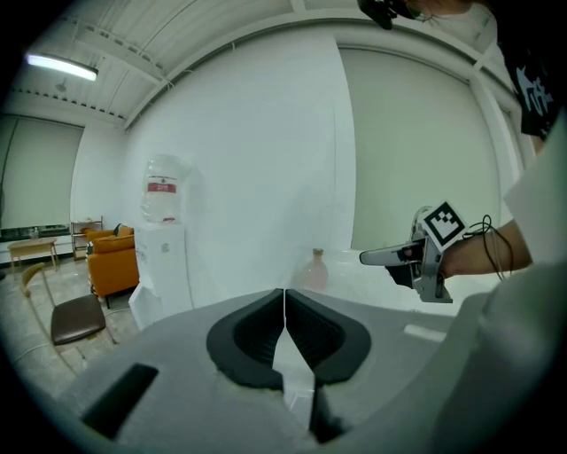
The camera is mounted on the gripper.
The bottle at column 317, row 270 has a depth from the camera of 35.5 centimetres.
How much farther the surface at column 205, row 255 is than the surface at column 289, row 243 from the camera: 15.4 centimetres.
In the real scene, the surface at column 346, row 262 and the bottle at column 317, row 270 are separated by 22.5 centimetres, point to point.
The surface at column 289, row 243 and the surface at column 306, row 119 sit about 65.6 centimetres from each other.
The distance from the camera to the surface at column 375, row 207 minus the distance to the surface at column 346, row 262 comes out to 16.6 centimetres.
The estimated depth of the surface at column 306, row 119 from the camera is 59.4 centimetres.
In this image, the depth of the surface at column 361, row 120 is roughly 65.9 centimetres.
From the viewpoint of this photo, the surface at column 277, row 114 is 63.8 centimetres away.
